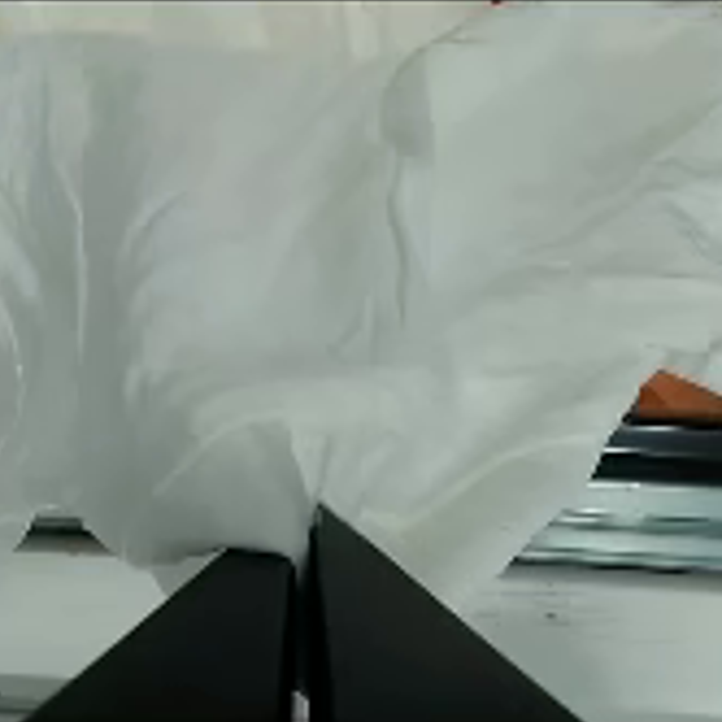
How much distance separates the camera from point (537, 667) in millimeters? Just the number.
440

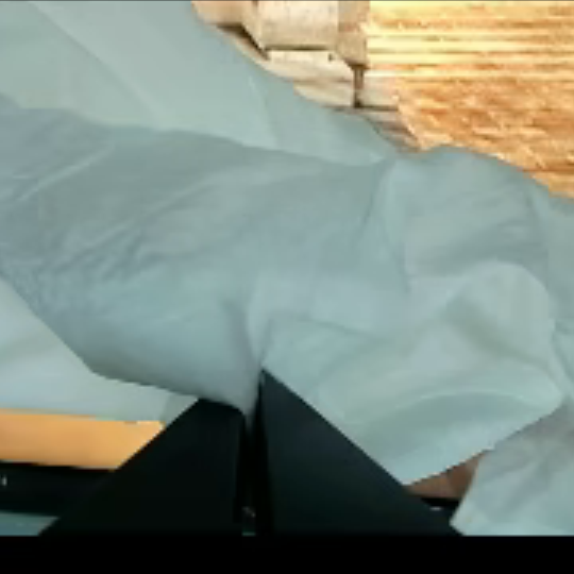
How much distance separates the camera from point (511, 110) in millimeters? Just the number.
349

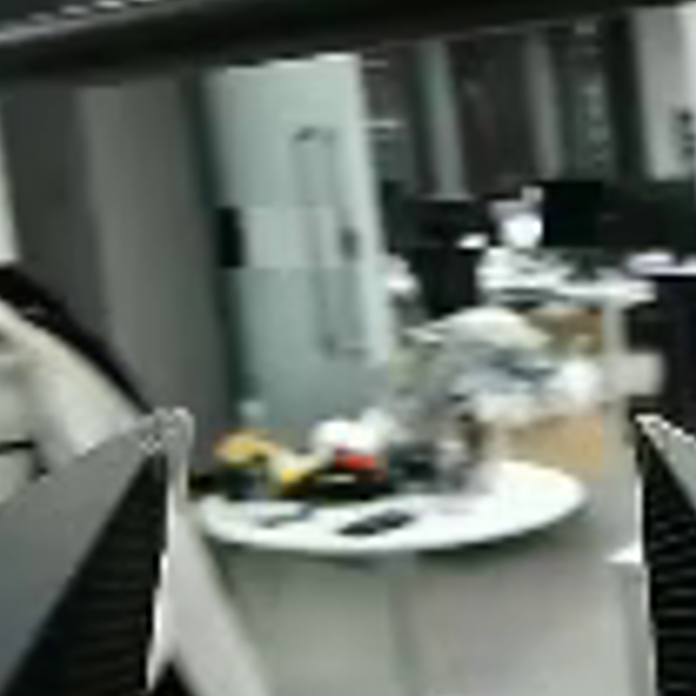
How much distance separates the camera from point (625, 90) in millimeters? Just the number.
5481

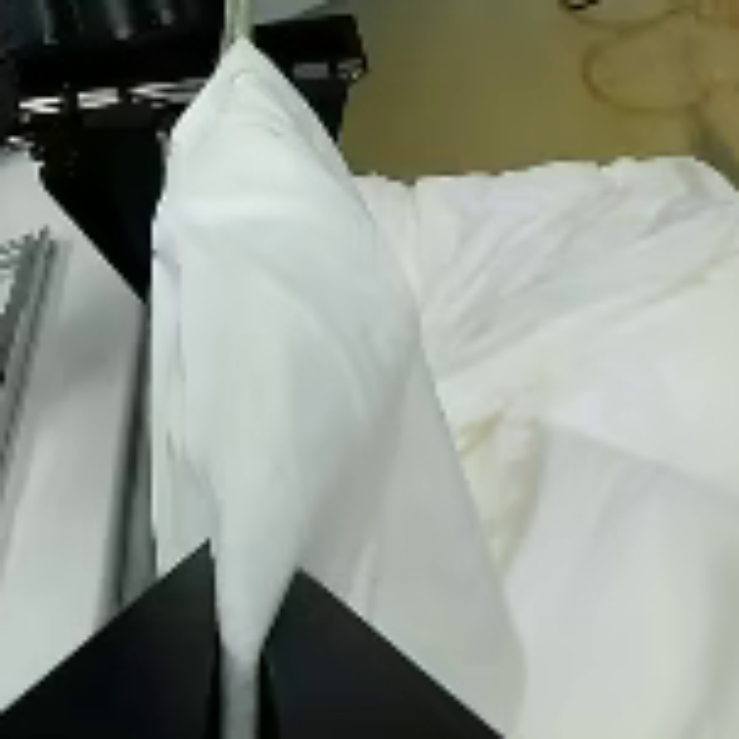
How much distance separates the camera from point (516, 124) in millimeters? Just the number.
806

